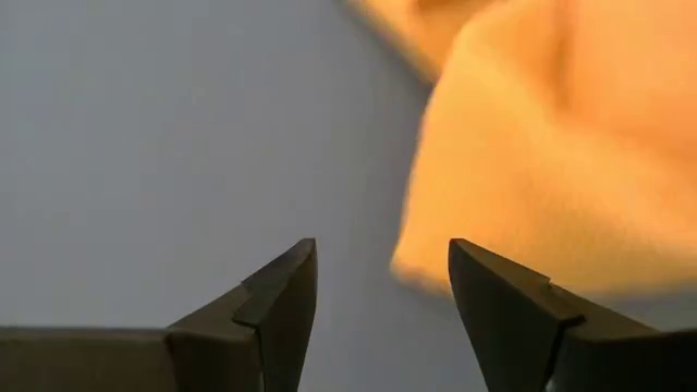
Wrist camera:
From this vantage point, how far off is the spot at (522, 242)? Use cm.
13.5 cm
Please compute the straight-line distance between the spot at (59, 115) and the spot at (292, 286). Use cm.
25.5 cm
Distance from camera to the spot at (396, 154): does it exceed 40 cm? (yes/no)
No
